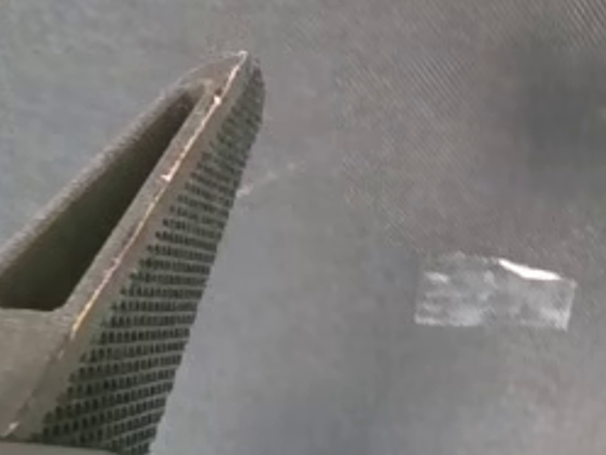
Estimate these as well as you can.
Input: Find the distance between the point at [419, 152] and the camera.
Output: 0.266m
Input: Find the distance between the point at [64, 69] and the camera.
Output: 0.274m
Input: Find the distance between the point at [582, 434] and the camera.
Output: 0.326m
Input: Find the distance between the point at [599, 222] and the camera.
Output: 0.268m
